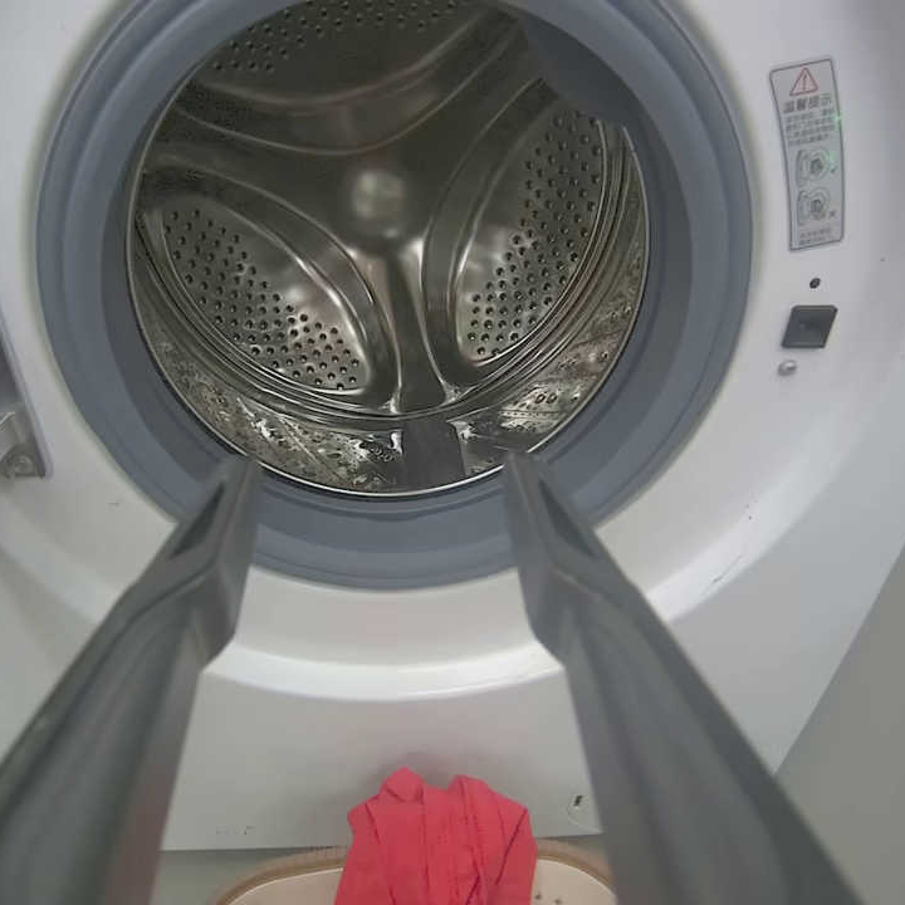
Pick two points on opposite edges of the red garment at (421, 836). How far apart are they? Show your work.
Physical span ≈ 11.5 cm
Opposite edges: (353, 836), (532, 836)
Span in the image = 532 − 353 = 179 px
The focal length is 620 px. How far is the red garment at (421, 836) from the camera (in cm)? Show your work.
Distance = focal length × physical span ÷ span in the image = 620 × 11.5 ÷ 179 = 39.8 cm
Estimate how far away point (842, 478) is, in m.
0.33
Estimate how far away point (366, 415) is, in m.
0.74
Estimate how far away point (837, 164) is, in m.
0.27
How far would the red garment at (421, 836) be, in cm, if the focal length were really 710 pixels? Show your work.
Distance = focal length × physical span ÷ span in the image = 710 × 11.5 ÷ 179 = 45.6 cm
